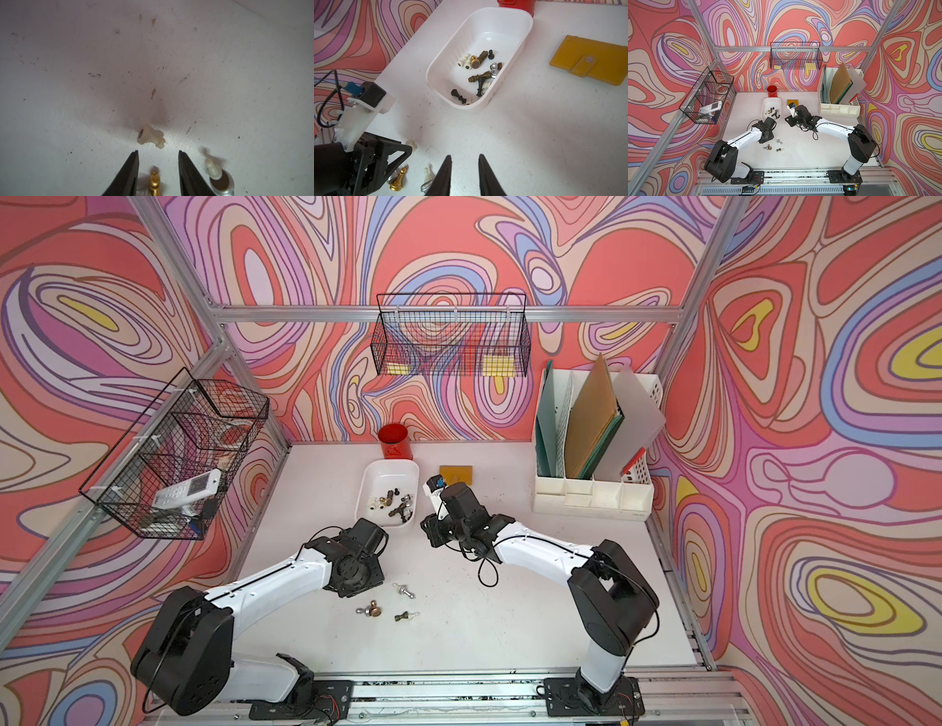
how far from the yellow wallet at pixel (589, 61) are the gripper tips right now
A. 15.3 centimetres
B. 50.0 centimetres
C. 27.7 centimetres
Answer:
C
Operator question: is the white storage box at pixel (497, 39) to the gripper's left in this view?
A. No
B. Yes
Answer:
A
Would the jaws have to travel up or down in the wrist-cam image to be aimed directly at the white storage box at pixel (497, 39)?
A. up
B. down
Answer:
A
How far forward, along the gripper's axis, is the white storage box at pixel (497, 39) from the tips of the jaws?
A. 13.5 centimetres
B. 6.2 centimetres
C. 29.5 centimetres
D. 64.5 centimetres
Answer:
C
